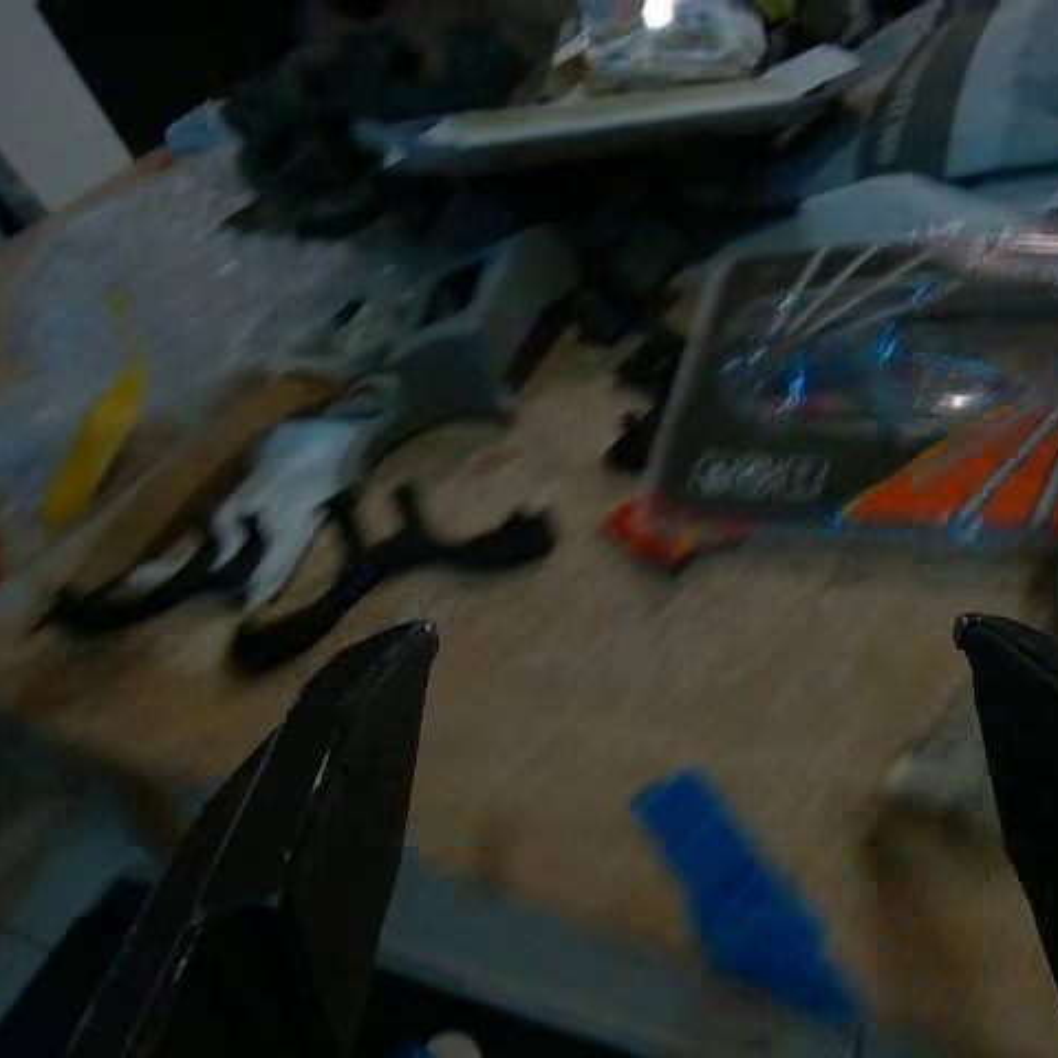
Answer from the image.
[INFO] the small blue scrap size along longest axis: 0.048 m.
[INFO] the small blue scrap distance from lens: 0.160 m.
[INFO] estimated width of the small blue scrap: 0.019 m.
